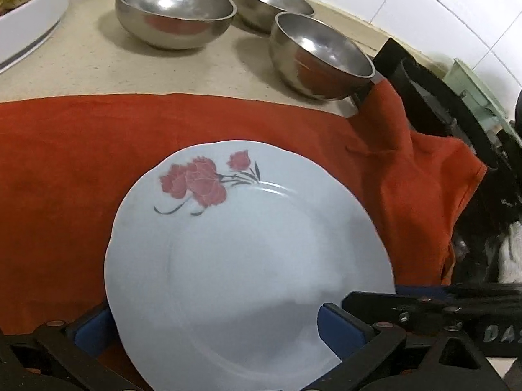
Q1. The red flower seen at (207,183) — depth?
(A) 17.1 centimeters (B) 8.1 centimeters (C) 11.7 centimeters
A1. A

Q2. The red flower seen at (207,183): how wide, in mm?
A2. 19 millimeters.

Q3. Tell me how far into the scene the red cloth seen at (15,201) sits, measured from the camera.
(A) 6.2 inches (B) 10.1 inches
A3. A

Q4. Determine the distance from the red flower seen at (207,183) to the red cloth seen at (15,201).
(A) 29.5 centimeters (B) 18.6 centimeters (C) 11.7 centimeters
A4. C

